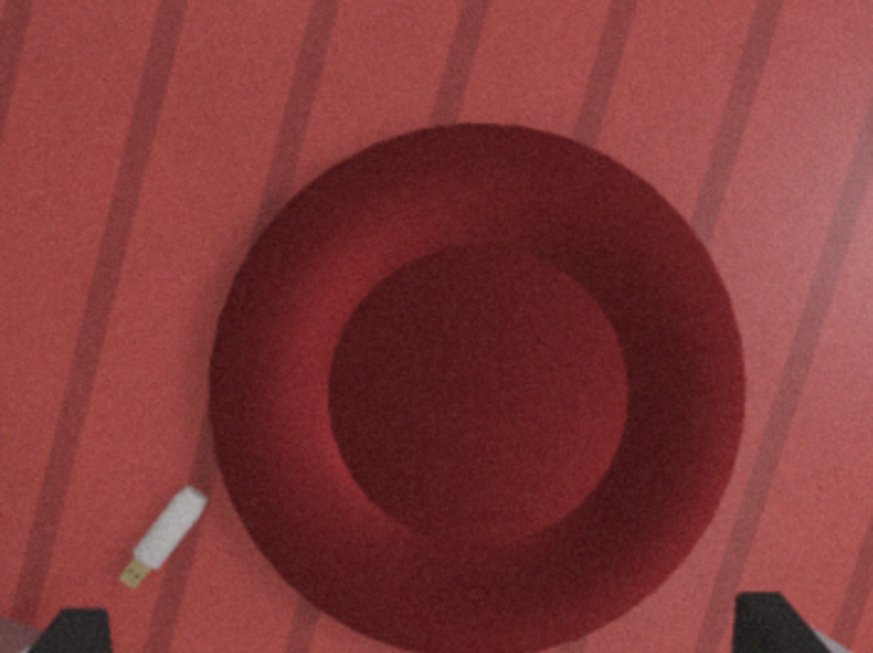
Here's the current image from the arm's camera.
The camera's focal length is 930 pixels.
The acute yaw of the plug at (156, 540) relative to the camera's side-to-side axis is 52 degrees.
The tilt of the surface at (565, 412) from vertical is 90 degrees.
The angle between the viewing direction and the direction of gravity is 2 degrees.
